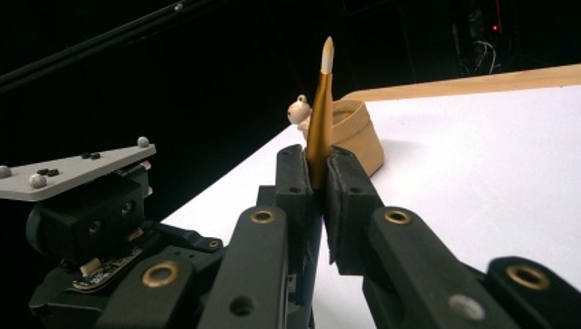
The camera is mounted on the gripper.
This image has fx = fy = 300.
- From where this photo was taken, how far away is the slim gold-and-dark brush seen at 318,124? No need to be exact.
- About 4 inches.
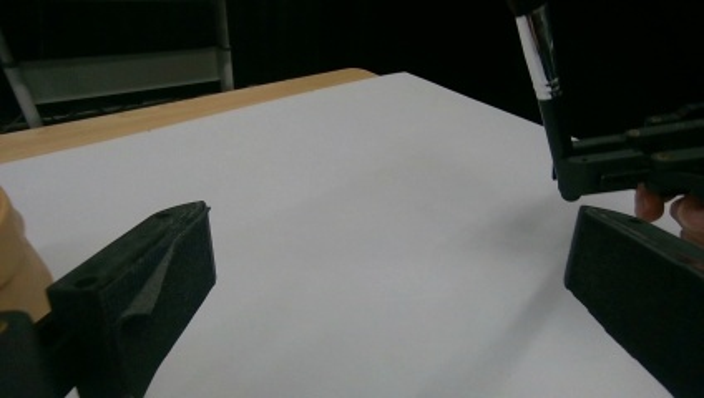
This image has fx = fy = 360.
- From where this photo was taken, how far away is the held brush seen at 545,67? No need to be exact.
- About 7 inches.
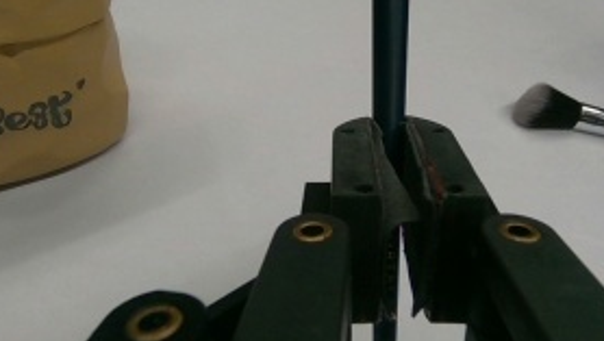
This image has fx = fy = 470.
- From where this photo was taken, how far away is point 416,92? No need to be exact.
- About 10 inches.
